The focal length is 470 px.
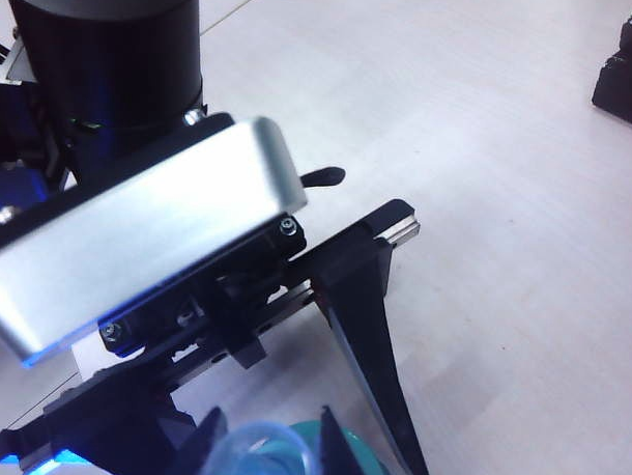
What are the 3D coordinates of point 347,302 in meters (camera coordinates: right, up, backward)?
(0.011, -0.022, -0.157)

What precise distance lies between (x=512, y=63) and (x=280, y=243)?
0.710ft

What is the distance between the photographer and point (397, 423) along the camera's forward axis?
15.4 centimetres

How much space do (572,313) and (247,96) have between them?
10.76 inches

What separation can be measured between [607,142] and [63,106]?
25.3 cm

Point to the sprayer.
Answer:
(361, 458)

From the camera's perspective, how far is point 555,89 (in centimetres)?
27.6

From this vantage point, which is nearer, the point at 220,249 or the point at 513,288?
the point at 220,249

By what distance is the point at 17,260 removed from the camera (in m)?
0.084

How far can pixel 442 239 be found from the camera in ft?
0.815

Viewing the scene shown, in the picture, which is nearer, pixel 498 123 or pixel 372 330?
pixel 372 330

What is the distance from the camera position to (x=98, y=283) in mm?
87

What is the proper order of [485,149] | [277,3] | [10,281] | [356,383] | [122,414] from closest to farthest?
[10,281]
[122,414]
[356,383]
[485,149]
[277,3]

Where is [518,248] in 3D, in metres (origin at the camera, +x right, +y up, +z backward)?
(0.100, -0.005, -0.232)

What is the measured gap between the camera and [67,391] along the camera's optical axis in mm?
160

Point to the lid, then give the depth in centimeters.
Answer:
(257, 454), 10.2 centimeters

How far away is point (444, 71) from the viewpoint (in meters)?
0.314

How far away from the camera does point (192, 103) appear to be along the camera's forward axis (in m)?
0.173

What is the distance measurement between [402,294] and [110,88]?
0.160 m
